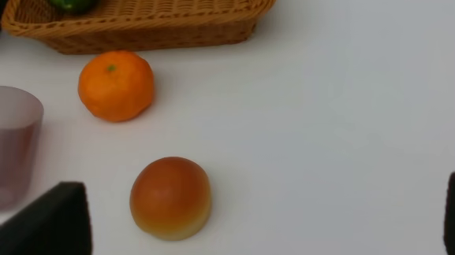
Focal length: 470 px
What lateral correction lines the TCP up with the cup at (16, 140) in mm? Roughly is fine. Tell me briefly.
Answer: It's 213 millimeters to the left.
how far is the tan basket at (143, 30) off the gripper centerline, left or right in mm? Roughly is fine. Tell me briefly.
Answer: Probably 118 millimeters to the left.
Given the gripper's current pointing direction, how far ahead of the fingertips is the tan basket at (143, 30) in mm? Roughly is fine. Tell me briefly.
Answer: Roughly 387 millimeters.
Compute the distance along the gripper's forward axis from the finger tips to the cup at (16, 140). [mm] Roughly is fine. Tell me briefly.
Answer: 276 millimeters more.
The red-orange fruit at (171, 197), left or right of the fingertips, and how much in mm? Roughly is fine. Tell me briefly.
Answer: About 66 millimeters to the left.
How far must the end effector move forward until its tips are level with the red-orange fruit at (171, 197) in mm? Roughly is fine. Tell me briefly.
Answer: I'd say 208 millimeters.
